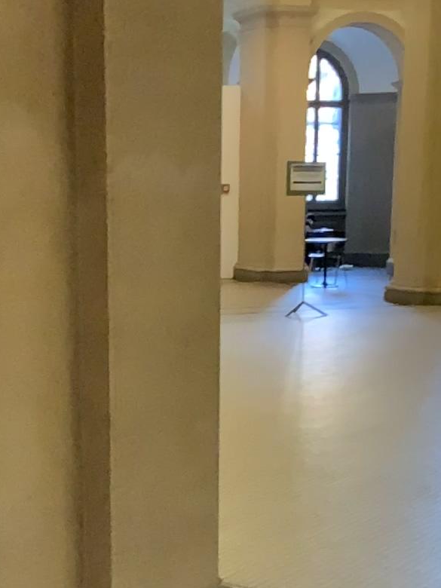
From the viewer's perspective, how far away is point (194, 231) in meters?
3.51

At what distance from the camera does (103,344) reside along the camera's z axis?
3.20 meters

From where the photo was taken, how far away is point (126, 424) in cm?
330

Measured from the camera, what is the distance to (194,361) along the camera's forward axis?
3.57 meters

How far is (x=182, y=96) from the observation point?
3.45m

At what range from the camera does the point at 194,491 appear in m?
3.63

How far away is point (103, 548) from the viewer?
10.7 ft

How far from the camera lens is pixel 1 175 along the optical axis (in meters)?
2.95
